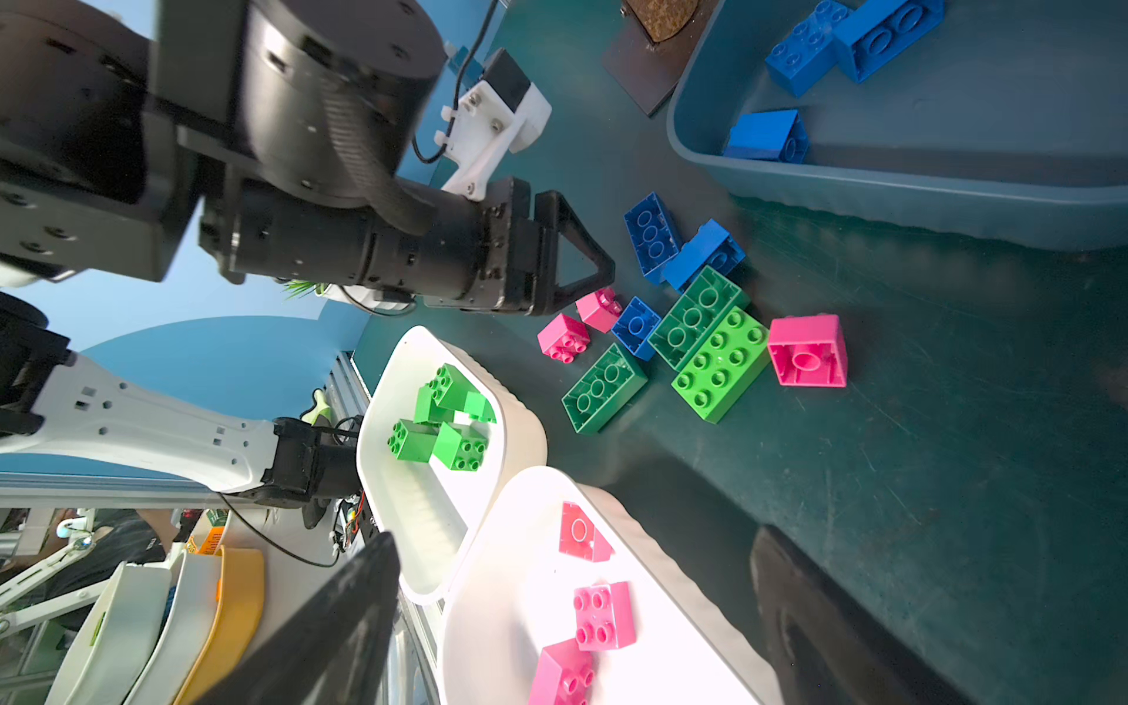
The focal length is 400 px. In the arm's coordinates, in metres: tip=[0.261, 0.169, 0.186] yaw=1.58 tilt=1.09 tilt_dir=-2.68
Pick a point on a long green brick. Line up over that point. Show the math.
Long green brick: pixel (711, 295)
Going straight down, the gripper lands at: (771, 537)
Error right in the image ≈ -0.003 m
Error up in the image ≈ 0.135 m
Image right, in the arm's axes = (cos(yaw), sin(yaw)) = (cos(1.58), sin(1.58)) = (-0.009, 1.000)
Image up, in the arm's axes = (-sin(yaw), cos(yaw)) = (-1.000, -0.009)
Move = error right × image right + error up × image up = -0.003 × (-0.009, 1.000) + 0.135 × (-1.000, -0.009) = (-0.135, -0.004) m
Target = tip + move = (0.261, 0.169) + (-0.135, -0.004) = (0.126, 0.165) m
Distance to move = √((-0.135)² + (-0.004)²) = 0.135 m
Lined up already (within 0.02 m)? 0.135 ≥ 0.02, so no
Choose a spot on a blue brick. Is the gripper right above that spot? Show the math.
Blue brick: pixel (887, 25)
Going straight down, the gripper lands at: (771, 537)
Error right in the image ≈ 0.129 m
Error up in the image ≈ 0.257 m
Image right, in the arm's axes = (cos(yaw), sin(yaw)) = (cos(1.58), sin(1.58)) = (-0.009, 1.000)
Image up, in the arm's axes = (-sin(yaw), cos(yaw)) = (-1.000, -0.009)
Move = error right × image right + error up × image up = 0.129 × (-0.009, 1.000) + 0.257 × (-1.000, -0.009) = (-0.258, 0.127) m
Target = tip + move = (0.261, 0.169) + (-0.258, 0.127) = (0.003, 0.296) m
Distance to move = √((-0.258)² + 0.127²) = 0.288 m
Lined up (within 0.02 m)? 0.288 ≥ 0.02, so no
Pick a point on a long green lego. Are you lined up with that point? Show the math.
Long green lego: pixel (460, 446)
Going straight down, the gripper lands at: (771, 537)
Error right in the image ≈ -0.256 m
Error up in the image ≈ 0.072 m
Image right, in the arm's axes = (cos(yaw), sin(yaw)) = (cos(1.58), sin(1.58)) = (-0.009, 1.000)
Image up, in the arm's axes = (-sin(yaw), cos(yaw)) = (-1.000, -0.009)
Move = error right × image right + error up × image up = -0.256 × (-0.009, 1.000) + 0.072 × (-1.000, -0.009) = (-0.070, -0.257) m
Target = tip + move = (0.261, 0.169) + (-0.070, -0.257) = (0.191, -0.088) m
Distance to move = √((-0.070)² + (-0.257)²) = 0.266 m
Lined up (within 0.02 m)? 0.266 ≥ 0.02, so no
